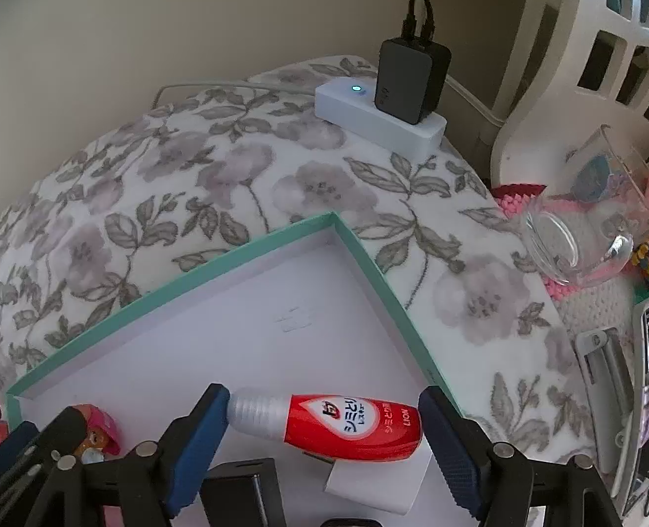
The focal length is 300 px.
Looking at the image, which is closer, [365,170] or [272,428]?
[272,428]

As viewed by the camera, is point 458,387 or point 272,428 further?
point 458,387

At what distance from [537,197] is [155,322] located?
0.304 m

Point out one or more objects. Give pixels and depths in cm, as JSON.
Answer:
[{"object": "white block", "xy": [380, 486], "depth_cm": 10.5}, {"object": "black adapter", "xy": [247, 515], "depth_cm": 8.9}, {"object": "red bottle", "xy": [341, 425], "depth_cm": 9.1}]

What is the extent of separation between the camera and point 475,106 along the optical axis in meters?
0.284

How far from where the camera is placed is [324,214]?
172 millimetres

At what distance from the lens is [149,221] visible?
0.217 metres

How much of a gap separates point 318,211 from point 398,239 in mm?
59

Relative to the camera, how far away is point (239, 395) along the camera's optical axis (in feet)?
0.326

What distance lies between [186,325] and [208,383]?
0.129ft

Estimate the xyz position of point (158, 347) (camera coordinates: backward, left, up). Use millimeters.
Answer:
(-165, 105, -50)

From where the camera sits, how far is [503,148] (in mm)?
215

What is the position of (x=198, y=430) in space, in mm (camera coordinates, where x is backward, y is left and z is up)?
(-75, 38, -49)

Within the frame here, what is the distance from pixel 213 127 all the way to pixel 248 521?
0.317 m

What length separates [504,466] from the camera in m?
0.055

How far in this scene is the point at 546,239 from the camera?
20.2 cm

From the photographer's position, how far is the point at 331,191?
0.729 feet

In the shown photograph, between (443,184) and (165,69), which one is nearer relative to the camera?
(443,184)
